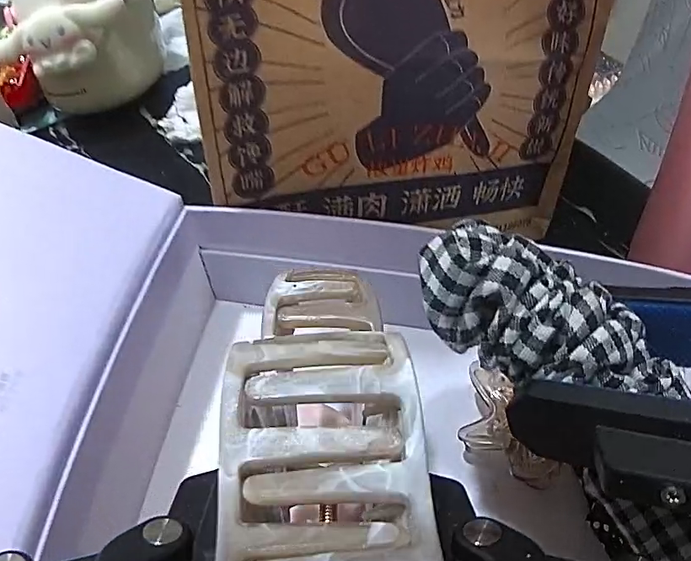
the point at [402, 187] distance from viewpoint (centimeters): 20
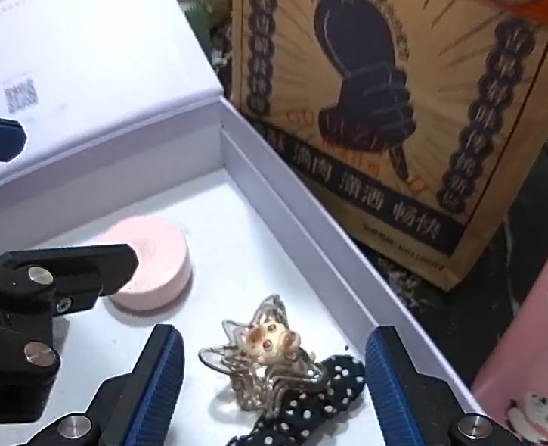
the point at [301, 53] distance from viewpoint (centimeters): 21
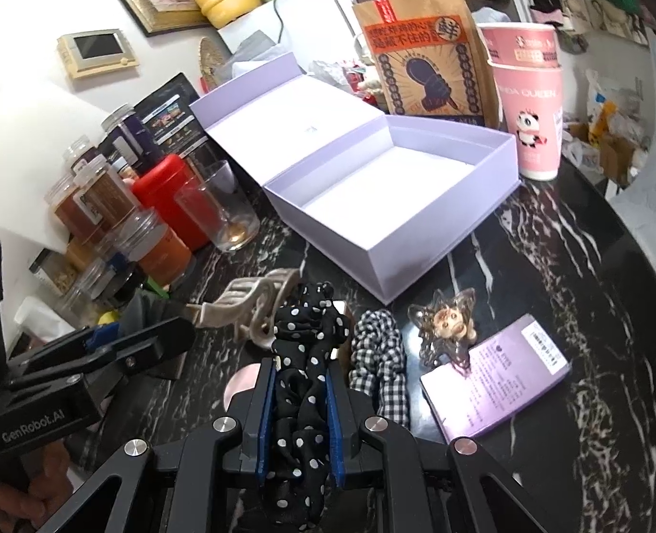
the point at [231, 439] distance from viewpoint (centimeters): 7
